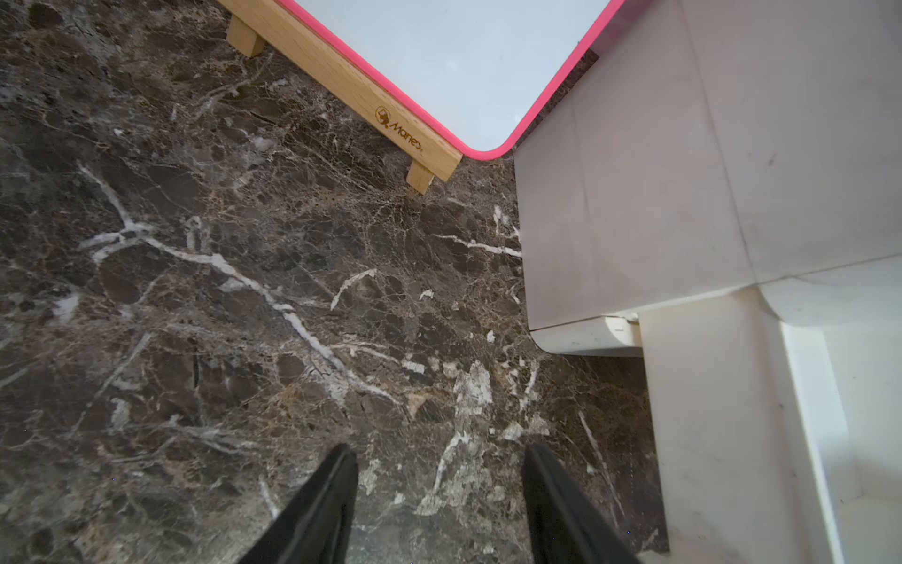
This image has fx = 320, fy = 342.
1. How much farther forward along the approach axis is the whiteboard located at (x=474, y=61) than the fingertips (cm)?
16.4 centimetres
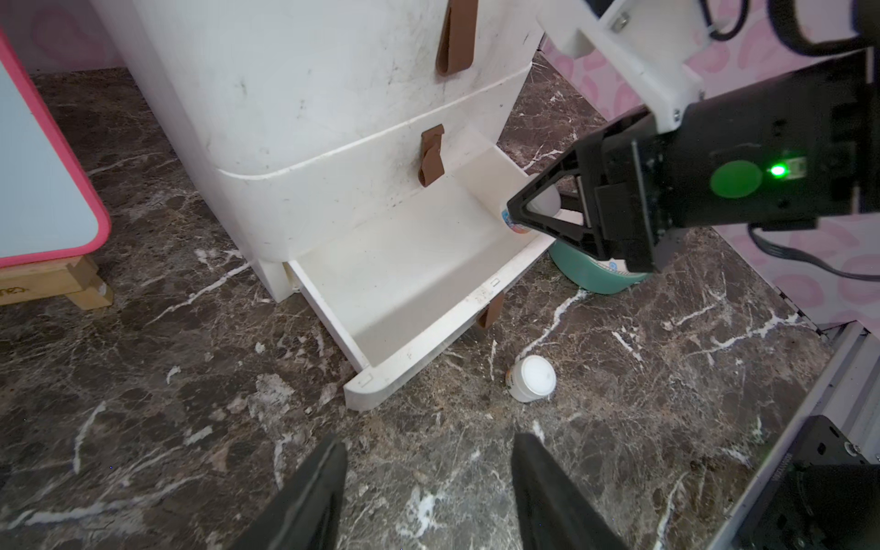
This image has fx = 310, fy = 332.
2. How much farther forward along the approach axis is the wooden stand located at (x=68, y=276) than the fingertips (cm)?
11.9 centimetres
